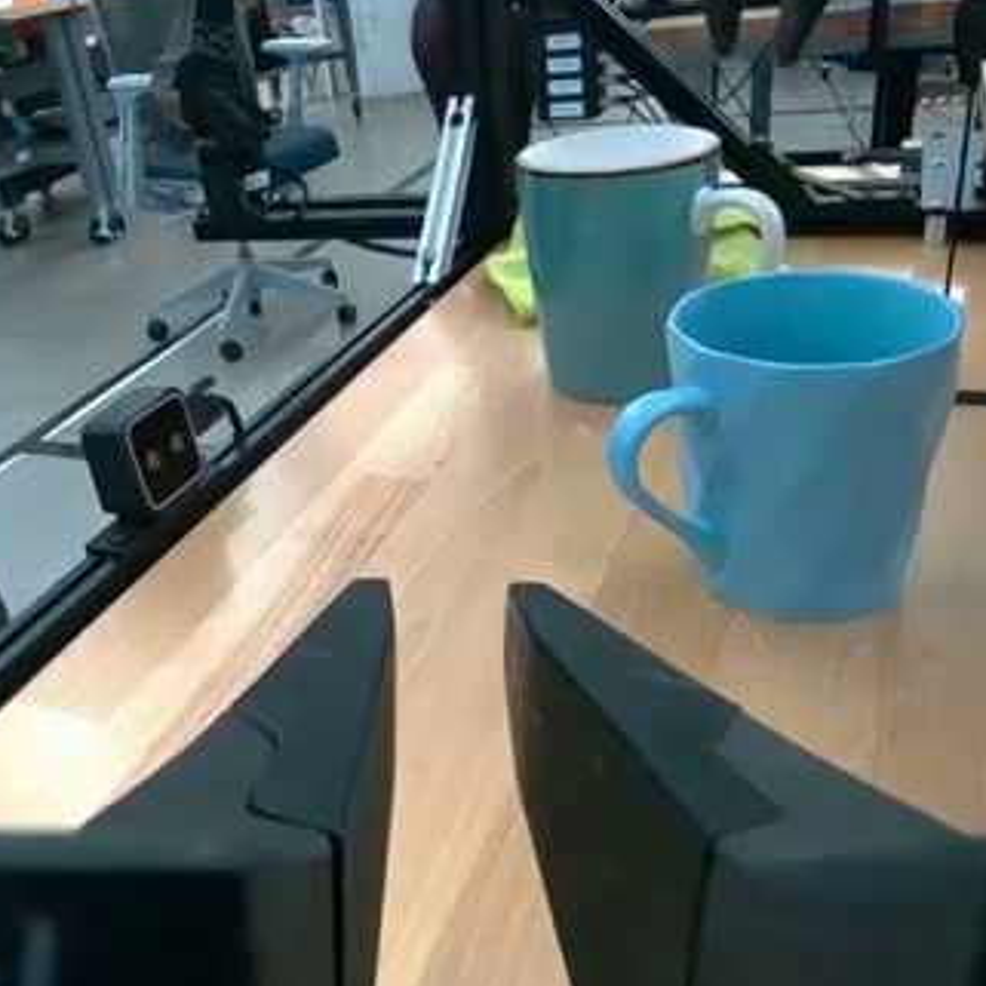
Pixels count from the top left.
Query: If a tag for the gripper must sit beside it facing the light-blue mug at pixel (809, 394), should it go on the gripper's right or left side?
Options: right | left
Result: right
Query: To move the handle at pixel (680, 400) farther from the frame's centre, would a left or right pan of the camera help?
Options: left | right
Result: left
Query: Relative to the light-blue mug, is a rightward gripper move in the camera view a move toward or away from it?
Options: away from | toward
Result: toward
